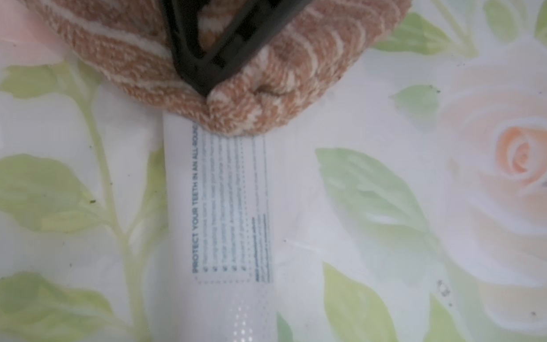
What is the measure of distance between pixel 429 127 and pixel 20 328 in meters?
0.173

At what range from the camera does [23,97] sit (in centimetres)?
11.0

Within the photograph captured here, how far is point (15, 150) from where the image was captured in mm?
102

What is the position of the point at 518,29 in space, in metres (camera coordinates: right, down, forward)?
(0.117, -0.063, 0.170)

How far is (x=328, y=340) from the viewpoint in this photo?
0.103 metres

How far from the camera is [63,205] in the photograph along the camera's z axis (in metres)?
0.099

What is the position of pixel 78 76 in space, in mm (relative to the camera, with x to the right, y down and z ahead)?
(-81, -36, 117)

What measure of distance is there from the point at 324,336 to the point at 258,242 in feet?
0.141

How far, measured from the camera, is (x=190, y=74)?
0.100m

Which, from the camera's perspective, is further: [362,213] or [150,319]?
[362,213]

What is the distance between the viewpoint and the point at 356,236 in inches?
4.64

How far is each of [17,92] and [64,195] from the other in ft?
0.155

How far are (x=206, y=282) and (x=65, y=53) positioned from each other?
11.0 centimetres

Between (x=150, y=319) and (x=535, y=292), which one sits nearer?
(x=150, y=319)

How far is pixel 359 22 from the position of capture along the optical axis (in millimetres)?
123

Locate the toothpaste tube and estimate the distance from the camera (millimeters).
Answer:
(223, 236), 86 millimeters

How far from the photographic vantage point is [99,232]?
9.8 centimetres

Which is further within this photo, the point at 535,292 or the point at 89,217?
the point at 535,292
